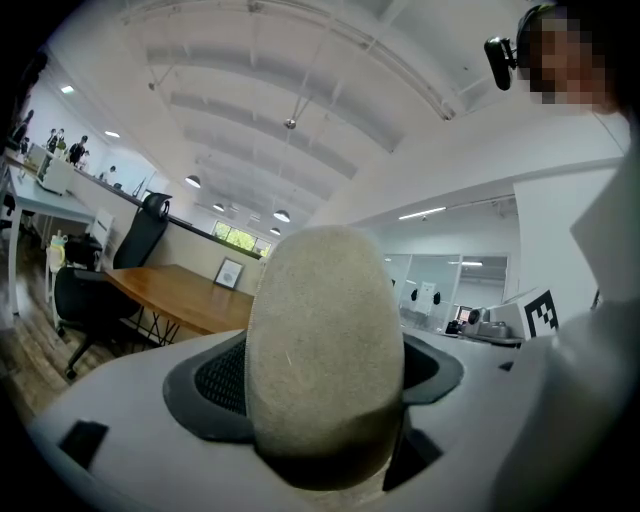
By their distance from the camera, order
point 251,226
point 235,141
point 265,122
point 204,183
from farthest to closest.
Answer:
point 251,226, point 204,183, point 235,141, point 265,122

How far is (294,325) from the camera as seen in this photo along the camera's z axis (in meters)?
0.077

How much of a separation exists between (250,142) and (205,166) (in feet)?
7.858

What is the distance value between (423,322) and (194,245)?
3.703 meters

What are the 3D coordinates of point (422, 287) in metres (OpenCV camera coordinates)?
(2.199, 0.707, 2.903)

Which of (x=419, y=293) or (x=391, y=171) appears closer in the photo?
(x=391, y=171)

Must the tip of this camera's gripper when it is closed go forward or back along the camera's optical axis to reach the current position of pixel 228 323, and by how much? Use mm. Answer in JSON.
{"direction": "forward", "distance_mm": 397}

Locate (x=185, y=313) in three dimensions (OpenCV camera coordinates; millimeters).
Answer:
(-483, 208, 410)

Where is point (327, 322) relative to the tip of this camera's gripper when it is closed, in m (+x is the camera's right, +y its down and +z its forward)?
(-0.005, -0.017, -0.033)

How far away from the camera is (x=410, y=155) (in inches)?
68.66

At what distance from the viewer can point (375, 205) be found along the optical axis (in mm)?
2204

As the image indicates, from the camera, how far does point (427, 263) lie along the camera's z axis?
9.803 feet

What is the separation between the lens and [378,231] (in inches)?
159.03

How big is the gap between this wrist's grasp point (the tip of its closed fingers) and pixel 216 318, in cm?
60.0

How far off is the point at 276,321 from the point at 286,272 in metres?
0.029

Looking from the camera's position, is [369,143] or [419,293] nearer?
[369,143]

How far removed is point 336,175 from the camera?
3.627 m

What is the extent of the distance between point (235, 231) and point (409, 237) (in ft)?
20.730

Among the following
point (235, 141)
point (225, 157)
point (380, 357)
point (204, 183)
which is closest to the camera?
point (380, 357)

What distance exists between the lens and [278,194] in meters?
5.040

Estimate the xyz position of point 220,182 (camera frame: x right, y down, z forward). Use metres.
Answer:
(-3.798, -2.740, 4.752)

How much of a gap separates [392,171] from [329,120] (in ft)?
4.379

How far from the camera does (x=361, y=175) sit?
304.1 centimetres

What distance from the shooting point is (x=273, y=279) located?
0.286ft

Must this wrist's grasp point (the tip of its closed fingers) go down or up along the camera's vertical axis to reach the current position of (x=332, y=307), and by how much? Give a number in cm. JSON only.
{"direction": "up", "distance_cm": 2.5}

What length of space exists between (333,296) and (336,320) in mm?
13

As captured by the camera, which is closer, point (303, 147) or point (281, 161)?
point (303, 147)
